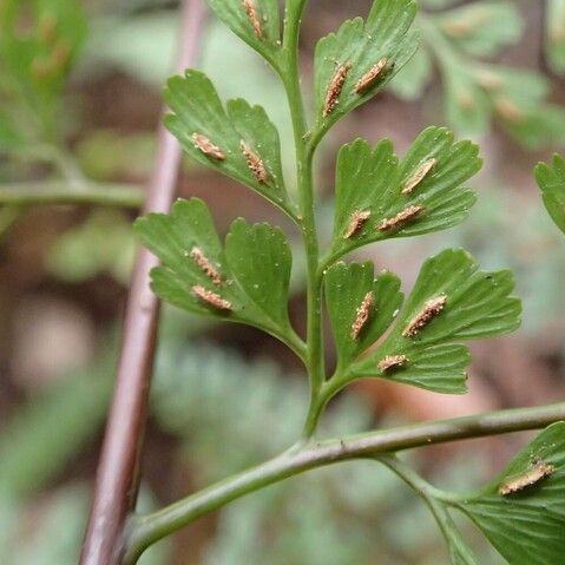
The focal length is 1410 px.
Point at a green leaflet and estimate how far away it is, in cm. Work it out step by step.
Location: (420, 320)
Opposite edges: (335, 334), (519, 303)
Span in pixels = sqrt((519 - 335)^2 + (334 - 303)^2) = 187 px
True span ≈ 1.2 cm
Depth = focal length * true span / span in pixels = 1410 * 1.2 / 187 = 9.0 cm
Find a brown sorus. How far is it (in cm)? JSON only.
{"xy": [526, 479], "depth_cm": 8.9}
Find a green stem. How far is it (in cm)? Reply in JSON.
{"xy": [302, 177], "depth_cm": 9.2}
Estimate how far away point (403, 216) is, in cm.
9.1
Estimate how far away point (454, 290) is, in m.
0.091
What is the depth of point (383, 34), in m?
0.091
